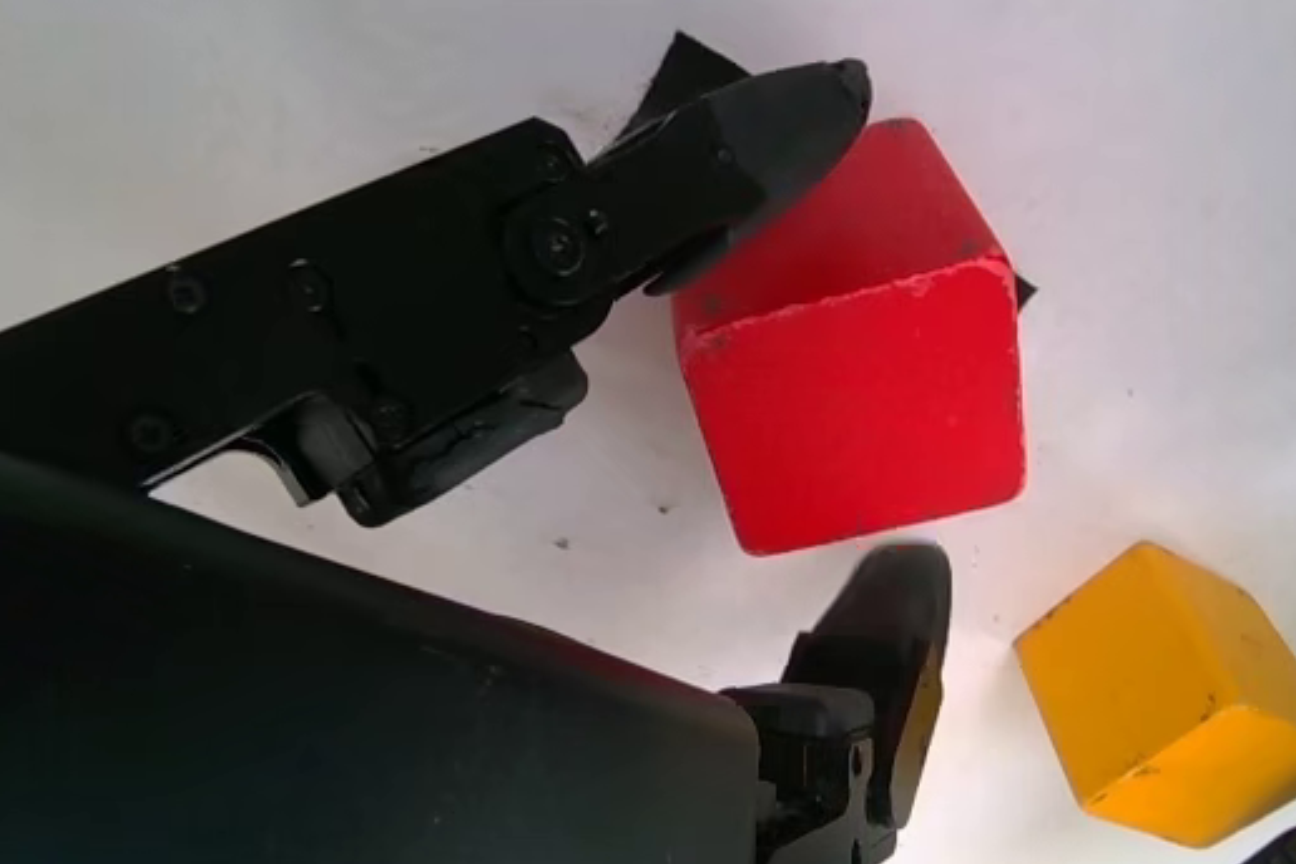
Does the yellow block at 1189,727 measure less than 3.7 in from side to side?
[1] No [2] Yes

2

